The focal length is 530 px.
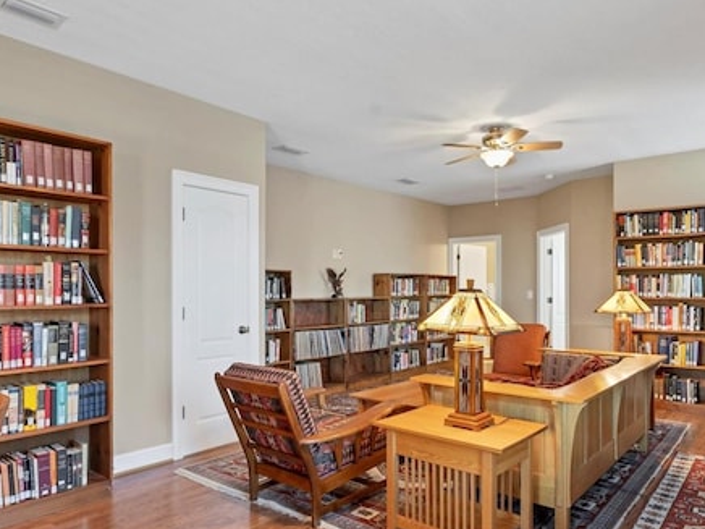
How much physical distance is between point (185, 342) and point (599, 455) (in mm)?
2920

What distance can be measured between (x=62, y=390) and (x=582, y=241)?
604 cm

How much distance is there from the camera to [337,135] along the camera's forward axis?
4.99 meters

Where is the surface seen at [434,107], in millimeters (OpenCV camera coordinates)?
(649, -1242, 4266)

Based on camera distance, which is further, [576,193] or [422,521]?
[576,193]

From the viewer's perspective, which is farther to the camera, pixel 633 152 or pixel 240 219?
pixel 633 152

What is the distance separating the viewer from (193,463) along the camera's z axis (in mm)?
3792

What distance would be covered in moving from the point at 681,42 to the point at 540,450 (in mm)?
2503

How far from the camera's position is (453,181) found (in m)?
7.00

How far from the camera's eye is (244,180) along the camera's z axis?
4.46 meters

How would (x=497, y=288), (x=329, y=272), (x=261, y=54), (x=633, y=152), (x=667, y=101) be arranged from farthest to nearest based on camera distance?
(x=497, y=288) > (x=329, y=272) > (x=633, y=152) > (x=667, y=101) > (x=261, y=54)

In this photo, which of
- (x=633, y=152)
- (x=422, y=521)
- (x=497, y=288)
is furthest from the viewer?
(x=497, y=288)

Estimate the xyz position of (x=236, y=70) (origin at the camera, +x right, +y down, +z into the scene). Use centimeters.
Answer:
(-77, -129, 358)

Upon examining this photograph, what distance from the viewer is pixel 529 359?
15.5ft

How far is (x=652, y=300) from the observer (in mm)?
5723

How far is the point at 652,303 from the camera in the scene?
5.74 meters

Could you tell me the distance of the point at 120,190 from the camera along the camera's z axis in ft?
11.9

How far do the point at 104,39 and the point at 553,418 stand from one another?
3.29 metres

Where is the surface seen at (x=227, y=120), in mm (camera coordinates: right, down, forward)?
(-1022, -1165, 4345)

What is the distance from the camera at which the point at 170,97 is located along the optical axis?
13.0 feet

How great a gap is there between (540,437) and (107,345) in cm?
258

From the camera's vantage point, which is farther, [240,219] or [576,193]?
[576,193]

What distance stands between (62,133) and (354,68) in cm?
184
